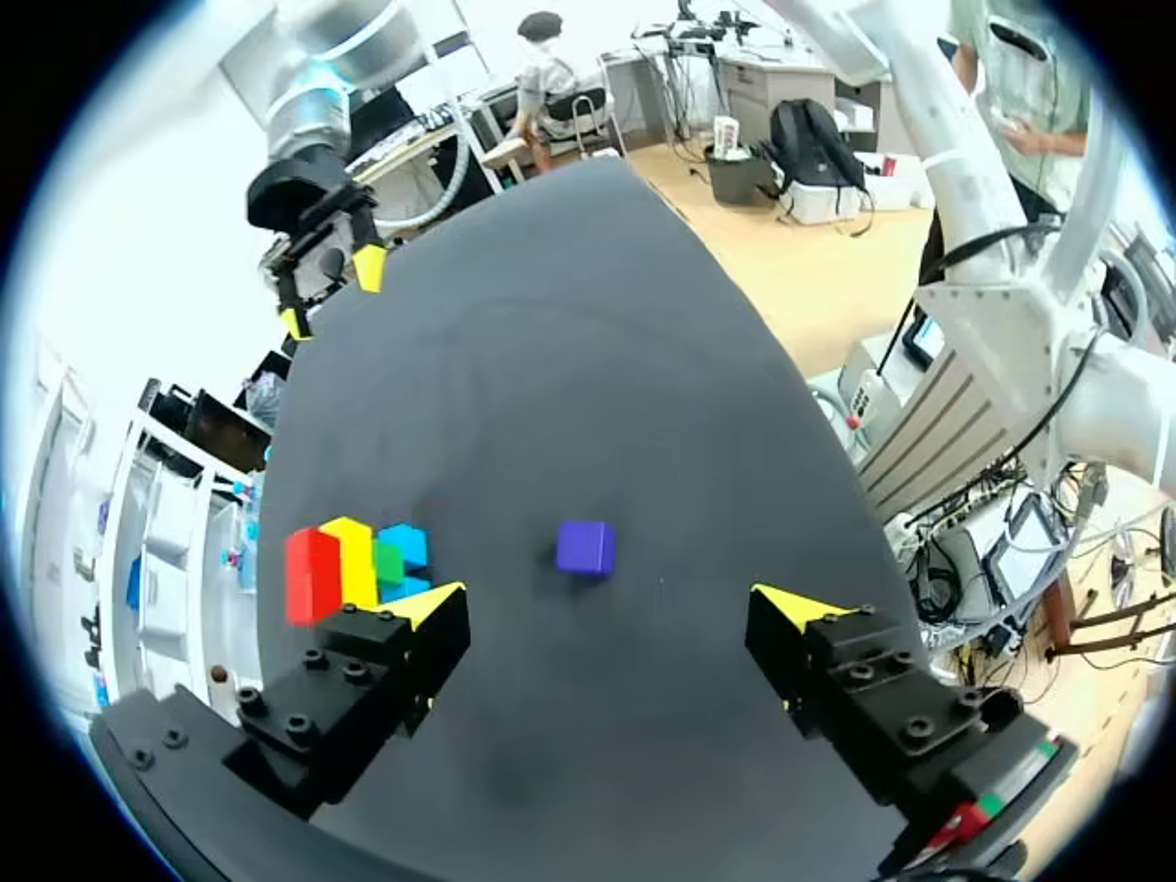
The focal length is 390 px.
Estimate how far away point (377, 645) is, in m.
0.06
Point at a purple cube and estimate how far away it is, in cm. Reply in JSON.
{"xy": [585, 552], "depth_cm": 23.1}
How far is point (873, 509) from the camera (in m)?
0.22
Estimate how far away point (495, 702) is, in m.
0.23
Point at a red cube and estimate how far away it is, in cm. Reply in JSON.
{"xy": [313, 552], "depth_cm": 18.2}
